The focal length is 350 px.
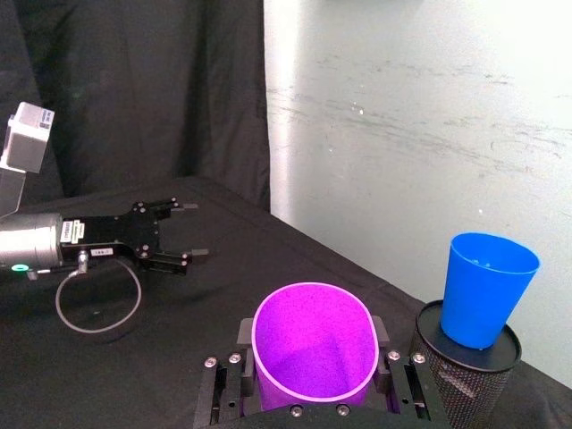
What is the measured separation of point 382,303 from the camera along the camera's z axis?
48.0cm

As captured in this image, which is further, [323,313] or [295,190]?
[295,190]

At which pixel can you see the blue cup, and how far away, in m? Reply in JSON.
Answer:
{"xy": [486, 287], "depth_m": 0.256}

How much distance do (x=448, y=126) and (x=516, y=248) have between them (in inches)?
18.33

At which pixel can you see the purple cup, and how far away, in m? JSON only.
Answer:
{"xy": [313, 340], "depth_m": 0.170}

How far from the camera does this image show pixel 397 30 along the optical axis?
0.714 meters

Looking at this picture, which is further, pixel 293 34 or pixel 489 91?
pixel 293 34

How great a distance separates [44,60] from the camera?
675 millimetres

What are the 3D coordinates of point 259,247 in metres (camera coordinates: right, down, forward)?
(-0.044, 0.055, 0.605)

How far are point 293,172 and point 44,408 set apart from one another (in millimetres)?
848

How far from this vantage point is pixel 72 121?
2.427 ft

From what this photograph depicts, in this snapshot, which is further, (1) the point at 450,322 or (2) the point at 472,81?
(2) the point at 472,81

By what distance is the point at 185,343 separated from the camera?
401 millimetres

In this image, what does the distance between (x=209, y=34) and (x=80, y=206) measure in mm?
485

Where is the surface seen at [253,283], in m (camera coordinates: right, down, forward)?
(-0.046, 0.100, 0.510)

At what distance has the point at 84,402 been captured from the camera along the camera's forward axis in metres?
0.329

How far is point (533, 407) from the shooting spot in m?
0.344

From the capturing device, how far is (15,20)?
2.067ft

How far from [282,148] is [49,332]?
2.643 ft
